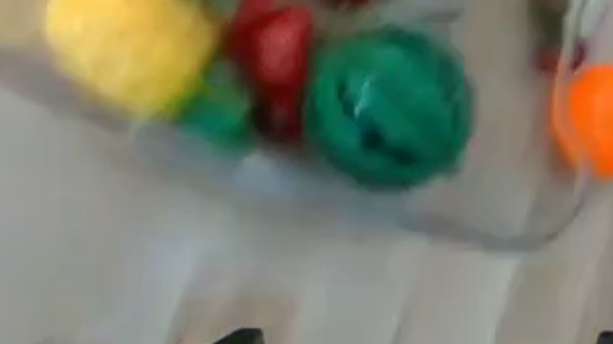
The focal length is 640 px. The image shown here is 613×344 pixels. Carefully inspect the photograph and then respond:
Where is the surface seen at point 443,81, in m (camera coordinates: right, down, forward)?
(0.048, -0.031, 0.224)

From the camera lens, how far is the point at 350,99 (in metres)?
0.221

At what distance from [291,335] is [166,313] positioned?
0.161ft

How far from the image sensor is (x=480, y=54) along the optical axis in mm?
294

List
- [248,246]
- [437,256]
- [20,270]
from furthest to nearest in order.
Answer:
[437,256], [248,246], [20,270]

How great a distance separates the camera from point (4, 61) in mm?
241

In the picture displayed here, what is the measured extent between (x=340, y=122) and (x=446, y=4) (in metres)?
0.106

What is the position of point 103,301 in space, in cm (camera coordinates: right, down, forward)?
(-7.3, 4.8, 23.6)

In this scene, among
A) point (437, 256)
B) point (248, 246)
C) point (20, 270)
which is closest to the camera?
point (20, 270)

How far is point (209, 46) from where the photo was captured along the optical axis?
223mm

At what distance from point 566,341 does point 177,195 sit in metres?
0.189

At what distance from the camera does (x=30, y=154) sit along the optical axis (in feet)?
0.780

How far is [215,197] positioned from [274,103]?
0.145 feet

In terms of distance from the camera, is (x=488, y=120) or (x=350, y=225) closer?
(x=350, y=225)

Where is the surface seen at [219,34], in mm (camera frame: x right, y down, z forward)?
(-29, -46, 228)

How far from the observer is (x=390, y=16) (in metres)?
0.283

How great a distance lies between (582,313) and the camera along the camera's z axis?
0.289 meters

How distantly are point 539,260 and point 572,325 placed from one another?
0.036 metres

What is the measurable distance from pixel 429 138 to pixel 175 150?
9.7cm

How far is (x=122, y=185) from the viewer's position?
24.4 centimetres

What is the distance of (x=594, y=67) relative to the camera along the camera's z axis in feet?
0.938

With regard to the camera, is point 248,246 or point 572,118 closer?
point 248,246

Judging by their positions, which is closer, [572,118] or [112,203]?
[112,203]
